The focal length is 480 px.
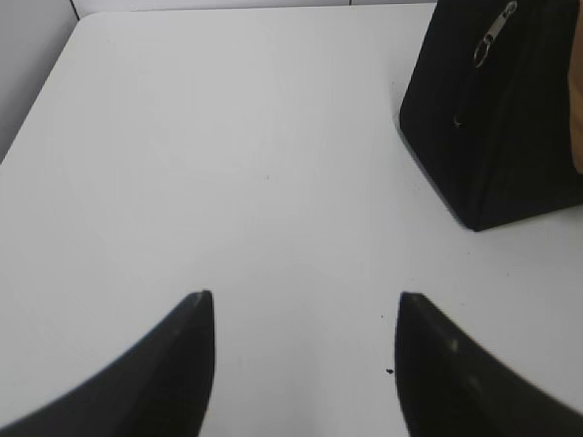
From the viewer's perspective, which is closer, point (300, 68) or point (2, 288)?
point (2, 288)

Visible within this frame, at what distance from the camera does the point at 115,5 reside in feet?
2.157

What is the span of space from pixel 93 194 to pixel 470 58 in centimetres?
33.0

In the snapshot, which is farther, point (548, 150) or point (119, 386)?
point (548, 150)

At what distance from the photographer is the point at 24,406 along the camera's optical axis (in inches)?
12.19

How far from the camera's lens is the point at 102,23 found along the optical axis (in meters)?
0.639

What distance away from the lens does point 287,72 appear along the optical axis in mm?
549

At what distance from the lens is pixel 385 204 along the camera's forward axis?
410 millimetres

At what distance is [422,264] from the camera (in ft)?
1.206

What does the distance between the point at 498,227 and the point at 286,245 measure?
0.173 m

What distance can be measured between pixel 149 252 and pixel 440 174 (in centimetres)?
24.9

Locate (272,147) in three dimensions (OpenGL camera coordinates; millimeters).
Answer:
(-19, 69, -463)

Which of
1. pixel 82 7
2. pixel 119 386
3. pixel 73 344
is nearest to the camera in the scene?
pixel 119 386

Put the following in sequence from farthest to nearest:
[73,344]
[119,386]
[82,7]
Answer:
[82,7], [73,344], [119,386]

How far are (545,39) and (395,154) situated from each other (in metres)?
0.177

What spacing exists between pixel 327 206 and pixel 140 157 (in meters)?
0.188

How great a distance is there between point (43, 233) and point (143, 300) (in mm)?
117

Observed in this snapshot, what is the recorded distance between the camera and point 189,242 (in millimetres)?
389

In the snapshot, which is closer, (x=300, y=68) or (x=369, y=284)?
(x=369, y=284)

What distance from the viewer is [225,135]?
0.478 m

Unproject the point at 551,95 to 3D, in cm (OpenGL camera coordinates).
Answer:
(17.1, 8.1, -31.3)

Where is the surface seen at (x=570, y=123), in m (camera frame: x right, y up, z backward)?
(0.193, 0.066, -0.330)

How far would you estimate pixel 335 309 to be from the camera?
1.132 feet
